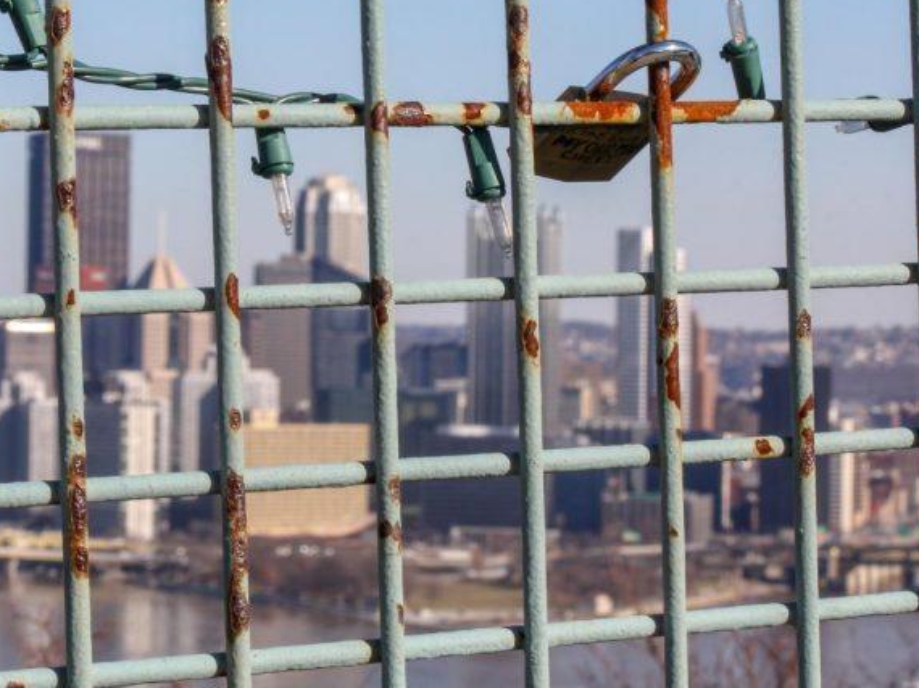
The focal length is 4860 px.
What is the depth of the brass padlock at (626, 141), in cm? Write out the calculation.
Edge pixels: (682, 41), (545, 178)
Real span ≈ 6.3 cm
Span in the image = √((682 − 545)² + (178 − 41)²) = 194 px
Distance from the camera = focal length × real span / span in the image = 4860 × 6.3 / 194 = 157.8 cm
